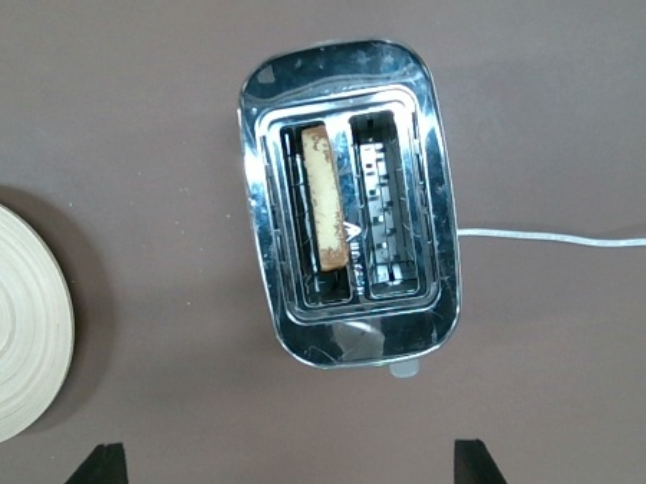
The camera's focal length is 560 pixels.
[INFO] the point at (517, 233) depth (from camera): 58.4 centimeters.
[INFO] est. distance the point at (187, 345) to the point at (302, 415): 15.4 centimeters.
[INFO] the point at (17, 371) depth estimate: 63.3 centimeters.
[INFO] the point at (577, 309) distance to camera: 58.9 centimeters.
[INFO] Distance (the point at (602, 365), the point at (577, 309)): 6.8 centimeters.
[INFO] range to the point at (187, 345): 63.5 centimeters.
